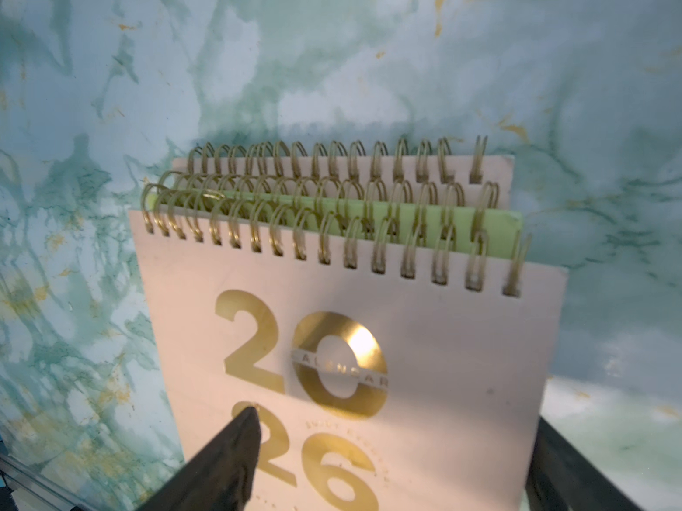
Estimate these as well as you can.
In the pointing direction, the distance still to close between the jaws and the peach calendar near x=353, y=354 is 0.6 cm.
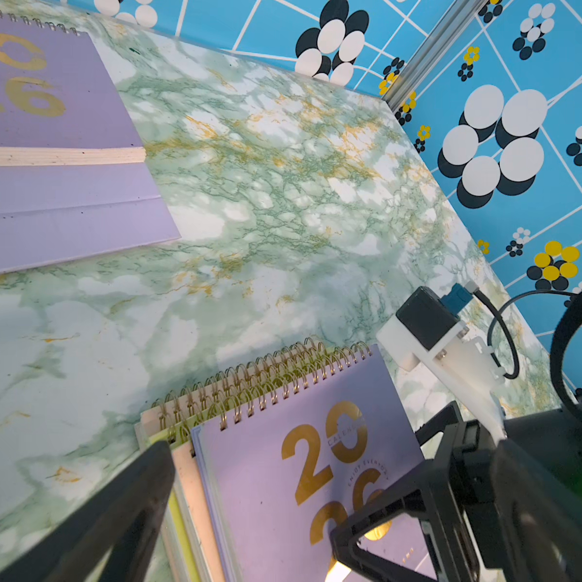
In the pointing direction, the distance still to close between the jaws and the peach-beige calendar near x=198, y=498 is 3.6 cm.
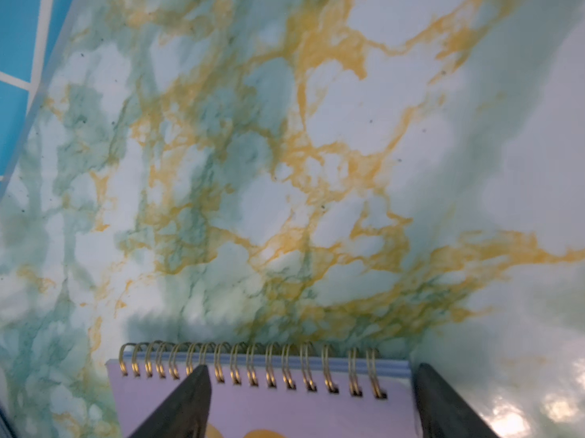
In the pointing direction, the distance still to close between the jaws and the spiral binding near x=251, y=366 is 1.1 cm.
